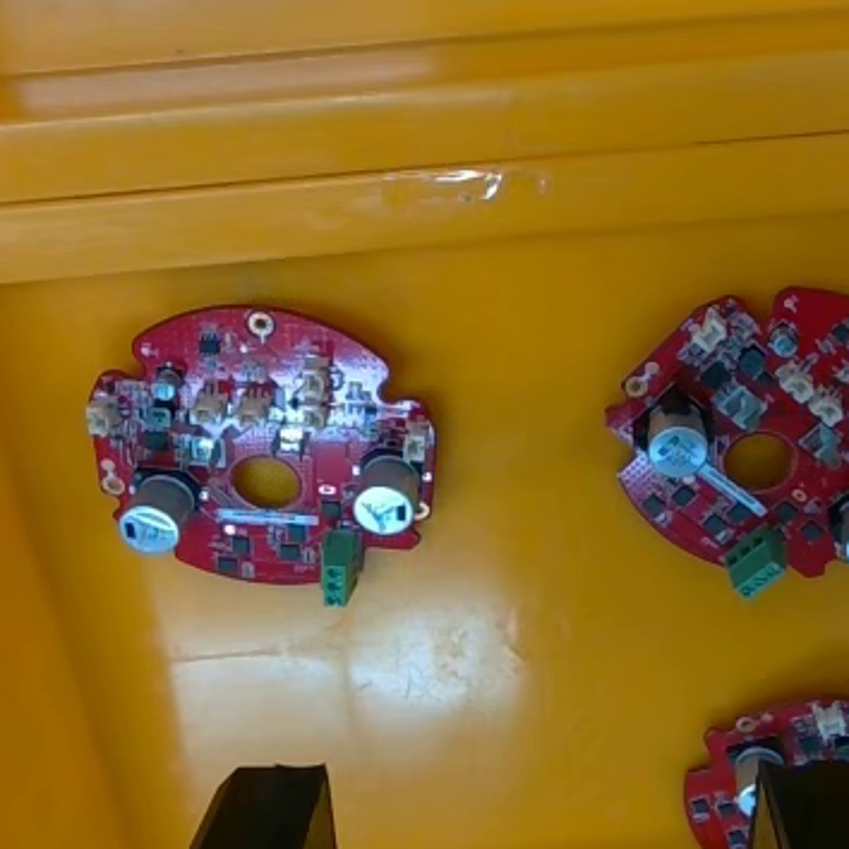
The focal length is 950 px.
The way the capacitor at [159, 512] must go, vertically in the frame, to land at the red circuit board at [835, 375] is up.
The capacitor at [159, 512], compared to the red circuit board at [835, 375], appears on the left side in the image.
